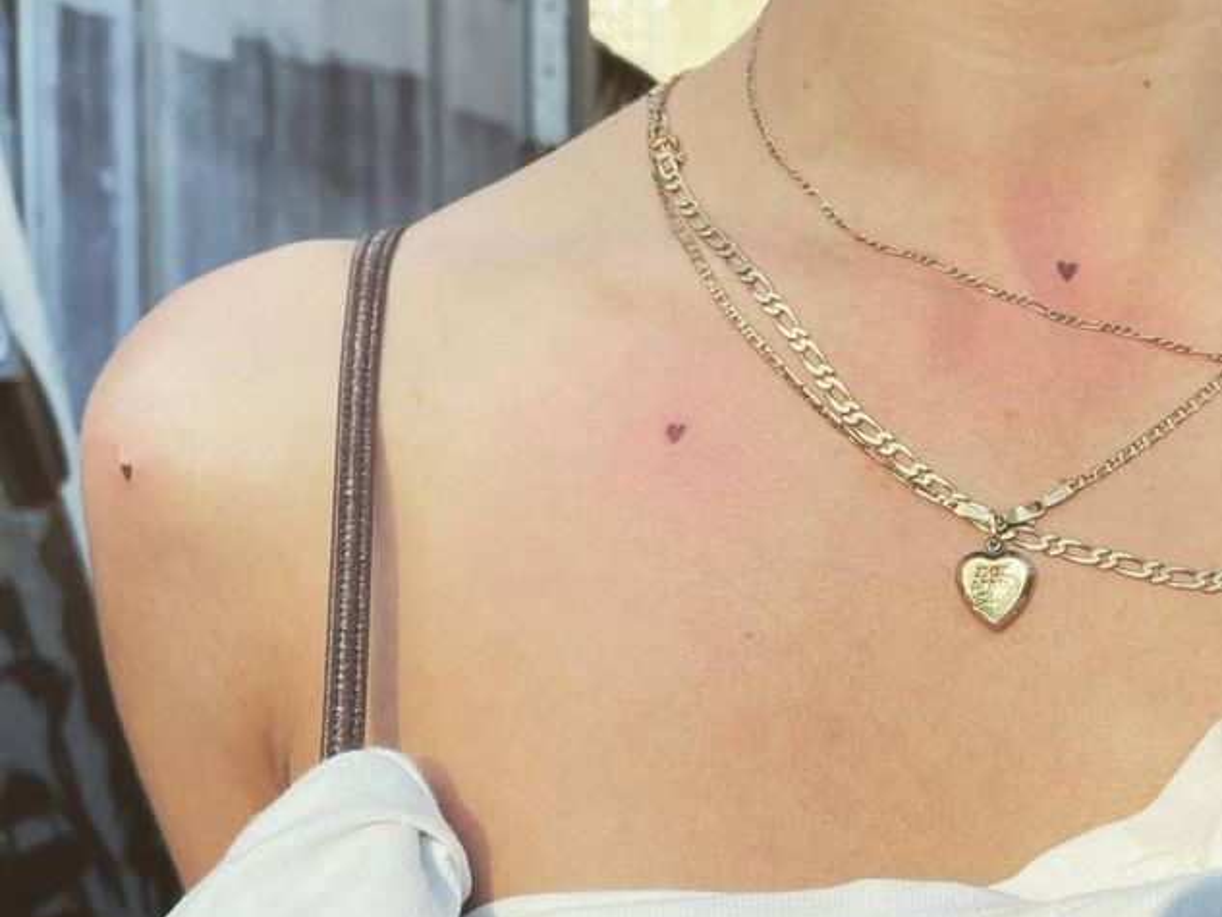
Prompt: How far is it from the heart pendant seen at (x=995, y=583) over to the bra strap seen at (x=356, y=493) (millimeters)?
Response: About 124 mm apart.

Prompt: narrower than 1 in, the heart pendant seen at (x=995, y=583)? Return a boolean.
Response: true

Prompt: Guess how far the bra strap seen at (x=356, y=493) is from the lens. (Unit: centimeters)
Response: Looks like 48.4 cm.

